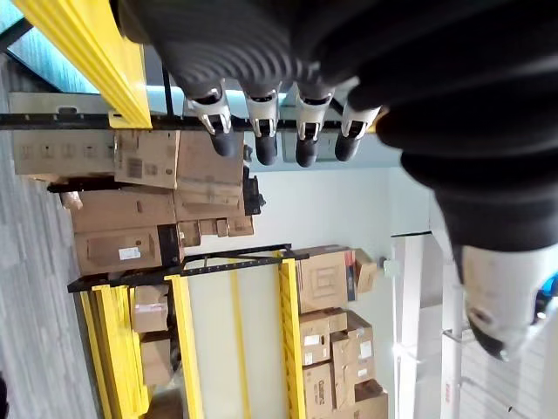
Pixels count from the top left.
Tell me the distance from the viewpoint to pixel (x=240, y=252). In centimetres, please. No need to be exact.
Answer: 190
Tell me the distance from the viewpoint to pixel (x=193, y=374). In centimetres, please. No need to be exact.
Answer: 165
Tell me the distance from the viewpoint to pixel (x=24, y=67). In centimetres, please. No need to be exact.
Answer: 102
